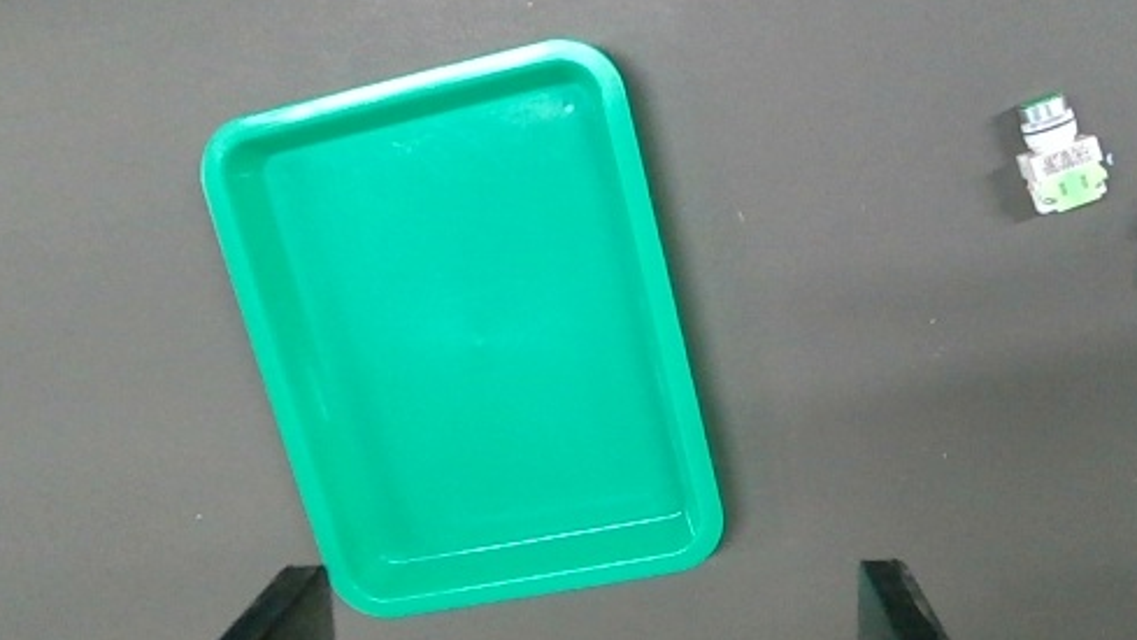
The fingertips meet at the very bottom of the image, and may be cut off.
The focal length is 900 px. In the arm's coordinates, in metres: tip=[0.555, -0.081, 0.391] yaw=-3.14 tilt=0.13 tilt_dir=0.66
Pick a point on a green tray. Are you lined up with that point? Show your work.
Green tray: pixel (466, 331)
Going straight down, the gripper lands at: (707, 274)
Offset right in the picture ≈ -0.153 m
Offset up in the picture ≈ -0.036 m
Picture right, in the arm's axes = (cos(yaw), sin(yaw)) = (cos(-3.14), sin(-3.14)) = (-1.000, -0.002)
Picture up, in the arm's axes = (-sin(yaw), cos(yaw)) = (0.002, -1.000)
Move = offset right × picture right + offset up × picture up = -0.153 × (-1.000, -0.002) + (-0.036) × (0.002, -1.000) = (0.153, 0.036) m
Goal = tip + move = (0.555, -0.081) + (0.153, 0.036) = (0.708, -0.045) m
Length of the move = √(0.153² + 0.036²) = 0.157 m
Lined up (within 0.02 m)? 0.157 ≥ 0.02, so no
